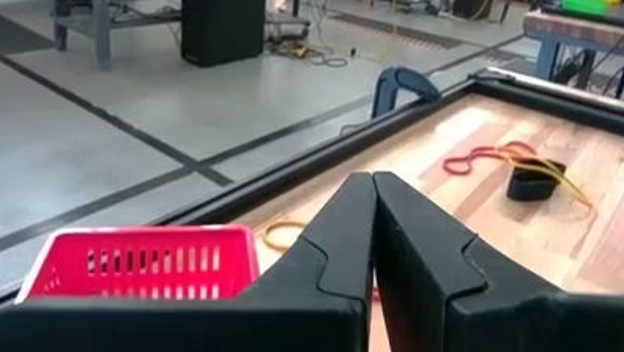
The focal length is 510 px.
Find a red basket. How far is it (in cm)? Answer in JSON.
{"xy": [153, 262], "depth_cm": 29.2}
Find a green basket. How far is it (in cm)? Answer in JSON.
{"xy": [580, 3], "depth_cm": 180.4}
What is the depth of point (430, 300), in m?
0.066
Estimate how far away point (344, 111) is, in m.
3.124
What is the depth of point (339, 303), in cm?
3.7
